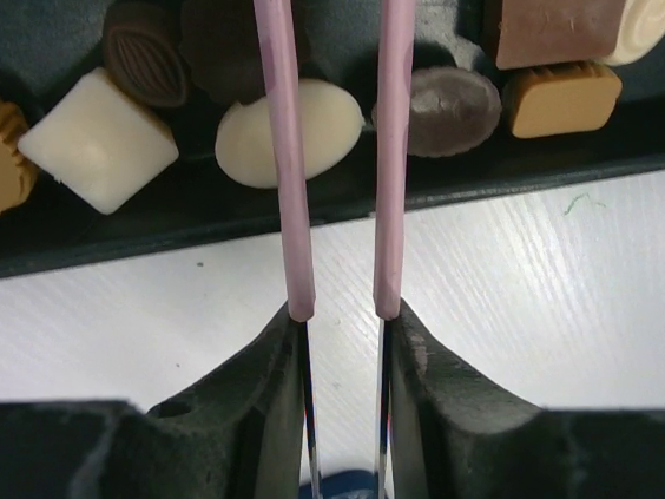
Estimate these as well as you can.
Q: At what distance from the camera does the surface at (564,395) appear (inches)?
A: 10.8 inches
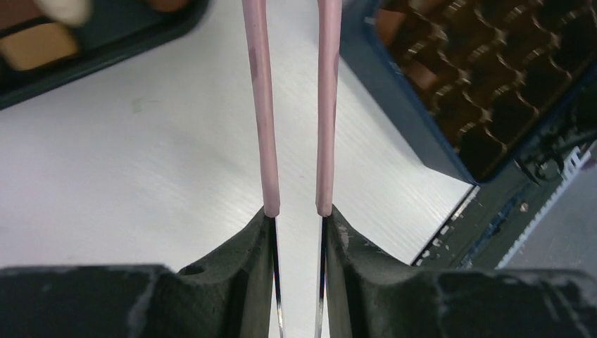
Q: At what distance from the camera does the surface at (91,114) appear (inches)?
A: 8.0 inches
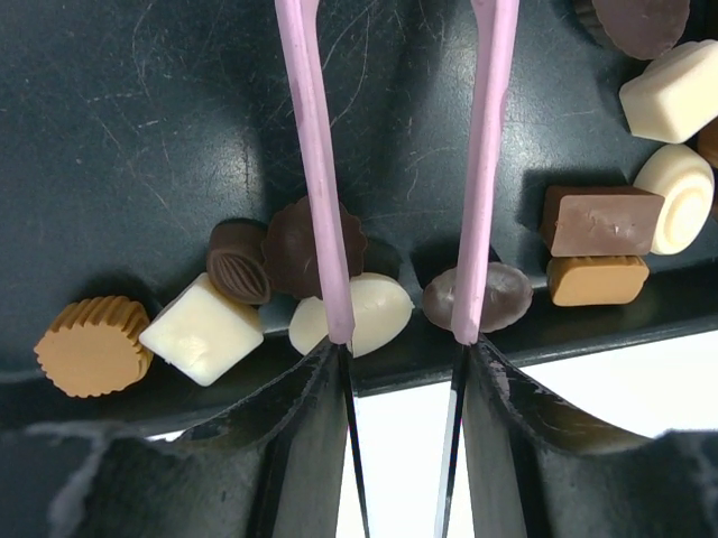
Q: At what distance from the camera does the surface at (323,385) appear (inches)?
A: 3.8 inches
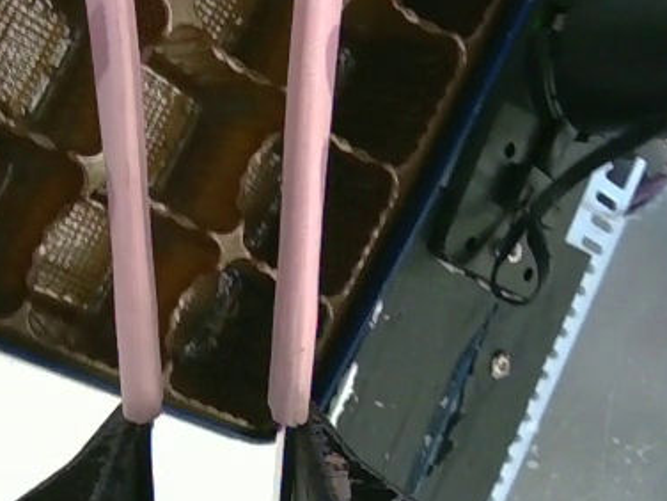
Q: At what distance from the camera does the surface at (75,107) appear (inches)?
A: 8.2 inches
